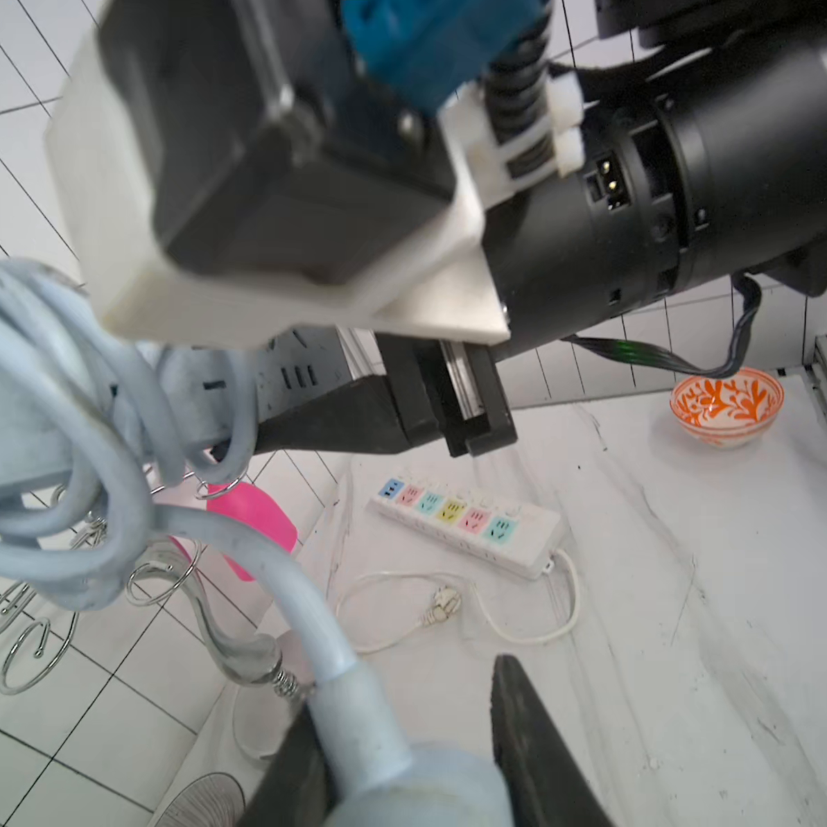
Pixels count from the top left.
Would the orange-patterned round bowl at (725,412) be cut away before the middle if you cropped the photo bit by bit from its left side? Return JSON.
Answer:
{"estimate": "no"}
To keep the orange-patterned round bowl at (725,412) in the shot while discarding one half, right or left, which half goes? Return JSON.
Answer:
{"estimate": "left"}
